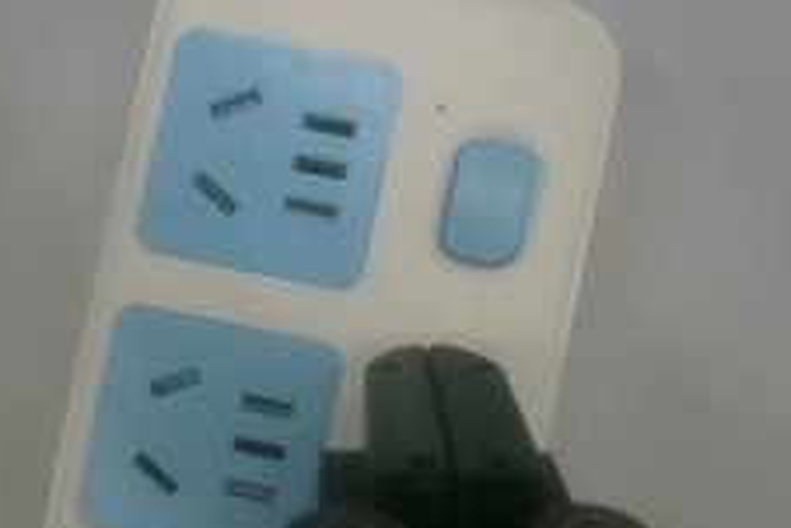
[request] What gripper opening do I need for the blue switch near (488, 215)? Measure in m. Number only.
[reply] 0.011
[request] What's the distance to the blue switch near (488, 215) from the camera position? Measure in m. Number only.
[reply] 0.104
[request] What is the true 3D distance from the blue switch near (488, 215) to the power strip near (358, 194)? Measure in m. Number only.
[reply] 0.019
